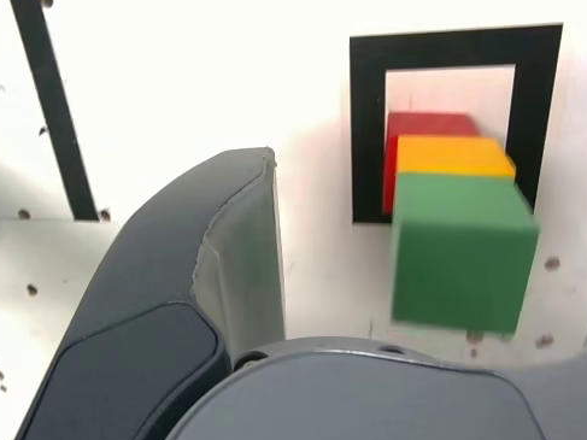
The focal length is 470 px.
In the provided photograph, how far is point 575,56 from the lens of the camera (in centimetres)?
22.3

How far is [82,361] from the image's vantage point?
68mm

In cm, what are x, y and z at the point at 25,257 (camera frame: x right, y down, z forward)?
(-19.9, 2.8, 33.9)

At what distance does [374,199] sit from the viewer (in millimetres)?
272

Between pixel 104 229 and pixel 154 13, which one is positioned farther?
pixel 104 229

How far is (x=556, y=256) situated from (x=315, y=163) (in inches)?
5.67

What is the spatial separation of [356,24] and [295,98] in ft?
0.159

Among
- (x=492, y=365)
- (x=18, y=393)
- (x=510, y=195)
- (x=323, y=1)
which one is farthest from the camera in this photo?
(x=18, y=393)

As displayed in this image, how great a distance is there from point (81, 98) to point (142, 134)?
43 mm

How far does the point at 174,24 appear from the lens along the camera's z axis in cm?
24.5

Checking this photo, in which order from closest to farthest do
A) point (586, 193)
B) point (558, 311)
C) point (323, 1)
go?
point (323, 1)
point (586, 193)
point (558, 311)

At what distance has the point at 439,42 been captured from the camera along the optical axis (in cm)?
22.9

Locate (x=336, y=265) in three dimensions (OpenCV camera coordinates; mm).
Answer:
(27, 28, 297)

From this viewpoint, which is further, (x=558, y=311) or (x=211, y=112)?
(x=558, y=311)

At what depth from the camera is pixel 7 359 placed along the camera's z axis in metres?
0.397

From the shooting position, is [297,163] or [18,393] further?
[18,393]

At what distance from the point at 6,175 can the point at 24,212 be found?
0.029m

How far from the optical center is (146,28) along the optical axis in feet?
0.813

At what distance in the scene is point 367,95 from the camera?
0.808 ft

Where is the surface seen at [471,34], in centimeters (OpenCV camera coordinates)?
(8.5, -8.9, 22.5)

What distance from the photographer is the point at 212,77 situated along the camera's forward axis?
0.255 m

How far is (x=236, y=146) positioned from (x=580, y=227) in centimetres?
19.3

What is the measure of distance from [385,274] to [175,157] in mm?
147
